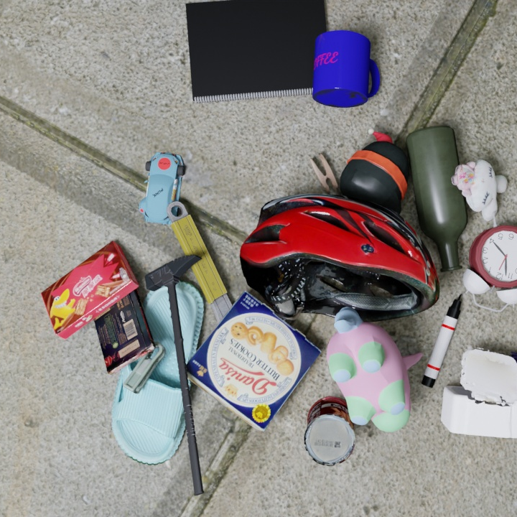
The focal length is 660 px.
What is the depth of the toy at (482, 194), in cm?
94.5
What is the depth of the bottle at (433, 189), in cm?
96.0
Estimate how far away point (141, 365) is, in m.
0.902
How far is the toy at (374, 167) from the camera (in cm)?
94.9
